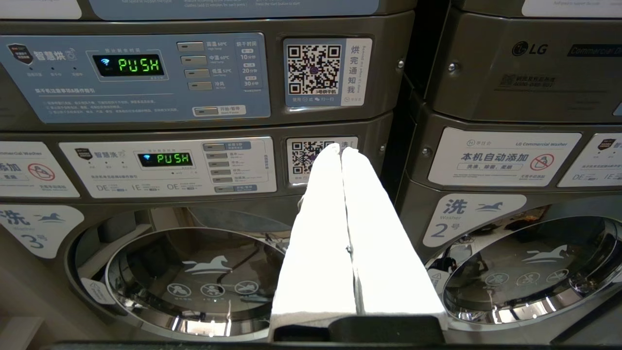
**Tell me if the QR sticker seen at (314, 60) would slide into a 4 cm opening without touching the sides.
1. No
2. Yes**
1. No

